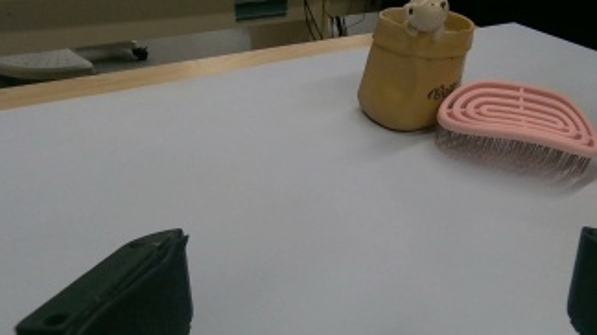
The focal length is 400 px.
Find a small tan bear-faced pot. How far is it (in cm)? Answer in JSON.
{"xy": [413, 67], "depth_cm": 29.1}
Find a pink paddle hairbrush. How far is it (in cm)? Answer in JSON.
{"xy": [515, 127], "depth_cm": 27.9}
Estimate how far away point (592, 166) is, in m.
0.312
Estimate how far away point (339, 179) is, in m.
0.270
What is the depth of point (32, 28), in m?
1.103
